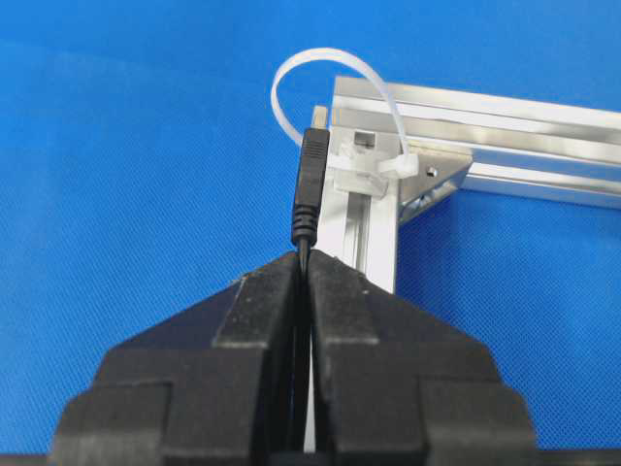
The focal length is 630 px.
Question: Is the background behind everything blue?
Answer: Yes, the surface in the background is blue.

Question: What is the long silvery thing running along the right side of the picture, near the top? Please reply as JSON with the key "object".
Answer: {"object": "metal bar with grooves"}

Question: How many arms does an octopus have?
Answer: An octopus has eight arms.

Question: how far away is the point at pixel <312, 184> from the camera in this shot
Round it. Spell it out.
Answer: Fifteen centimetres.

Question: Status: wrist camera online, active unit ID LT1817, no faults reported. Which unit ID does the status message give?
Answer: Unit ID LT1817

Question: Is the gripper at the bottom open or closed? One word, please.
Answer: Closed

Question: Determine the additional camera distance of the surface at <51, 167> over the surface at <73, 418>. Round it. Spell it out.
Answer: Seventeen centimetres.

